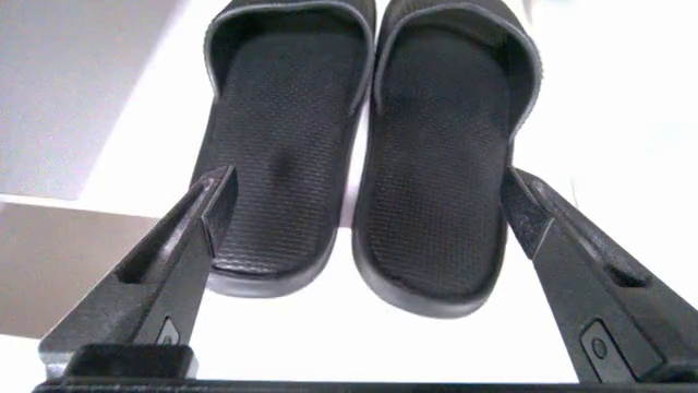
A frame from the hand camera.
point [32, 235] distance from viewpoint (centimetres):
16.1
